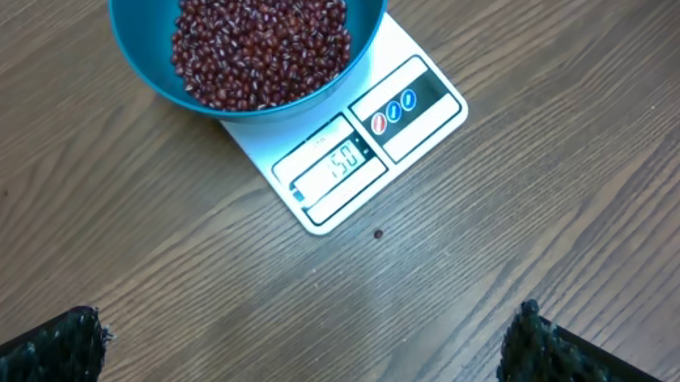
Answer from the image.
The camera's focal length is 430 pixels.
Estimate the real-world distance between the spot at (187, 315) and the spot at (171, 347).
24 mm
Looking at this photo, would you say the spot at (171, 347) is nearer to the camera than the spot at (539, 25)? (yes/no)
Yes
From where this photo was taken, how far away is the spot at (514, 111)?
336 mm
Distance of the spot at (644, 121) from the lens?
336 mm
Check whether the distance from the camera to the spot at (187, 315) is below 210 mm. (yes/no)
No
